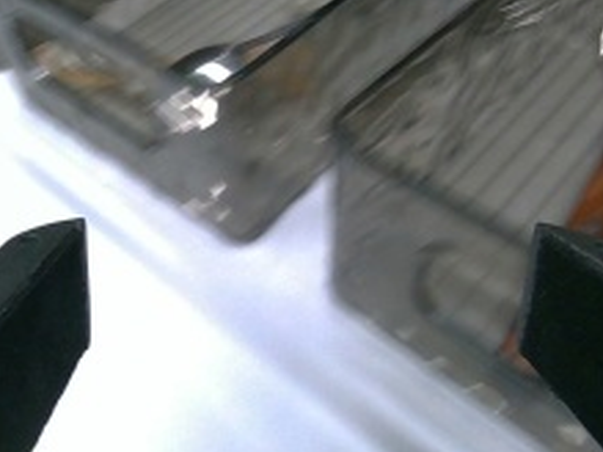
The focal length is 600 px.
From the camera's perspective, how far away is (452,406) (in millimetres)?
188

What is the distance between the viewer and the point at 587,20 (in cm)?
29.7

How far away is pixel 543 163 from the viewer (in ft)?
0.798

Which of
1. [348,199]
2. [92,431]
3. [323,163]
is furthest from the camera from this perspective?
[323,163]

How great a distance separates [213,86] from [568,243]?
0.110 meters

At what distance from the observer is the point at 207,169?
0.197m

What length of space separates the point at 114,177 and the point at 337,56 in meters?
0.107

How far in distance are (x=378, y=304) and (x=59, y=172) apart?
0.487 feet

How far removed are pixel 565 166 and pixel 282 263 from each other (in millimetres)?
118

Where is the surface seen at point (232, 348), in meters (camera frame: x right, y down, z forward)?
(-0.023, 0.041, 0.199)

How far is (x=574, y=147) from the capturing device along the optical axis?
0.813 feet

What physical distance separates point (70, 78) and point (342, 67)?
0.339 ft

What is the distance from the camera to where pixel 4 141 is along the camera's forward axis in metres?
0.263

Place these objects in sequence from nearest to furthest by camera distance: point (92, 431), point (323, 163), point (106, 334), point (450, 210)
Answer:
1. point (450, 210)
2. point (92, 431)
3. point (106, 334)
4. point (323, 163)

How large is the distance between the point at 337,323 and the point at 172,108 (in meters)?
0.089

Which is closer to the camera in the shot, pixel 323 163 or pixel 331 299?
pixel 331 299

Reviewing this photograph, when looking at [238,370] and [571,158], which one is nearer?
[238,370]

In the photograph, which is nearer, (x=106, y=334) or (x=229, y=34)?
(x=106, y=334)

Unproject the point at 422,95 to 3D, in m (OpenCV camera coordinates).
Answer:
(0.037, -0.041, 0.188)

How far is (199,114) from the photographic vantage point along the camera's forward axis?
0.581ft

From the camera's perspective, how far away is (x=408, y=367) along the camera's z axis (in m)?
0.195

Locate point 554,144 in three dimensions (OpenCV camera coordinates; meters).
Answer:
(0.101, -0.033, 0.250)

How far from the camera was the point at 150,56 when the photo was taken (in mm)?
174
